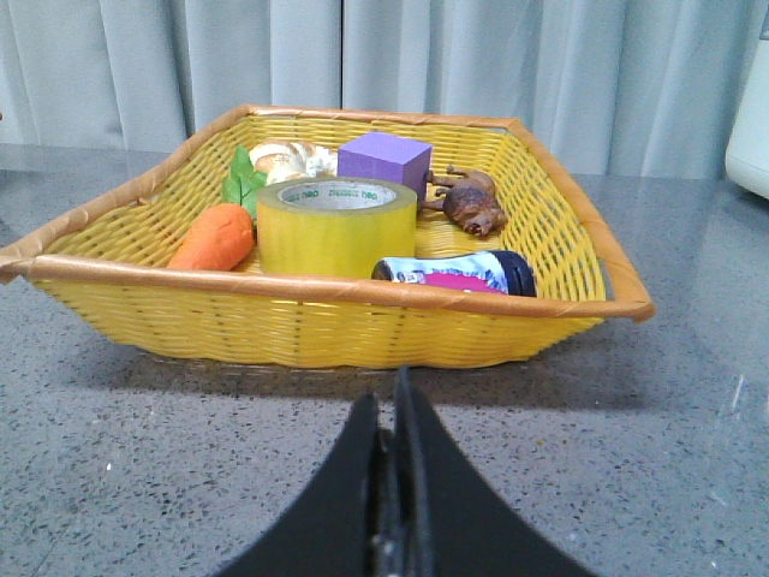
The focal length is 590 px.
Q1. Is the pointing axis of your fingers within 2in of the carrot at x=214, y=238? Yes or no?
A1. no

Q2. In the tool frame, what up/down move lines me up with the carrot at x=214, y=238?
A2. 4.0cm down

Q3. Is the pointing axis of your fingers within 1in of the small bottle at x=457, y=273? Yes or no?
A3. no

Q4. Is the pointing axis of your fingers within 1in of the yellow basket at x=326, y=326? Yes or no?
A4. no

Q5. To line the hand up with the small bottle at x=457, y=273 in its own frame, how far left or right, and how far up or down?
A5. 3.4cm to the right, 3.3cm down

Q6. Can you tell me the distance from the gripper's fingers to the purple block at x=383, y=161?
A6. about 36.8cm

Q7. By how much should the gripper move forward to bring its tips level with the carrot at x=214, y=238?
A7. about 26.1cm

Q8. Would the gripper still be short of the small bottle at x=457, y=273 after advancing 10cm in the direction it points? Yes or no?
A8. yes

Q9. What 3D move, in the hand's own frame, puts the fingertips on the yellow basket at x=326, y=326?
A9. 2.9cm to the left, 4.4cm down, 14.2cm forward

